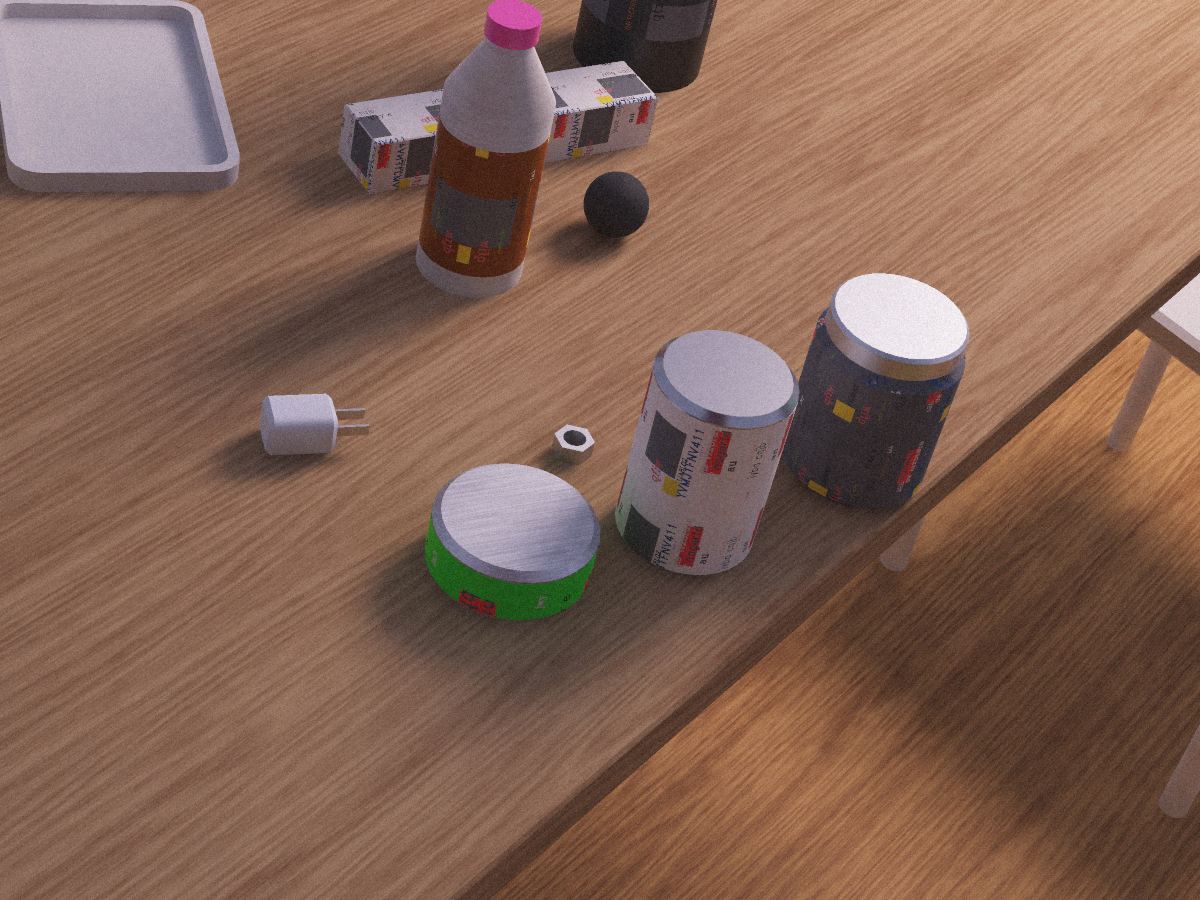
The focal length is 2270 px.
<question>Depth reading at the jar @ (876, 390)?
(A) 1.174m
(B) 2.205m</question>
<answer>A</answer>
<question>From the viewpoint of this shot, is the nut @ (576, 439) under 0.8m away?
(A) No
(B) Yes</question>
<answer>A</answer>
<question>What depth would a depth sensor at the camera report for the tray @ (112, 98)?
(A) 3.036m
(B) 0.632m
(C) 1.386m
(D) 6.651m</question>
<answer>C</answer>
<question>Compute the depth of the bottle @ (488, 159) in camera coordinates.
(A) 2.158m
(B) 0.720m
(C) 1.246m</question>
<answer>C</answer>
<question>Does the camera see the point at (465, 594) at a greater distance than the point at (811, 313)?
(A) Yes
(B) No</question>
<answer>B</answer>
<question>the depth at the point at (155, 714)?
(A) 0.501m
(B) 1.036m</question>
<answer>B</answer>
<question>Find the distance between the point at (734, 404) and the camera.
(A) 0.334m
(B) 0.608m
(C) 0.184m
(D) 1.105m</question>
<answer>D</answer>
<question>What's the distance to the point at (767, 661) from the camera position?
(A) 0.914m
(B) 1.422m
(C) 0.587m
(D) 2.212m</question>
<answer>D</answer>
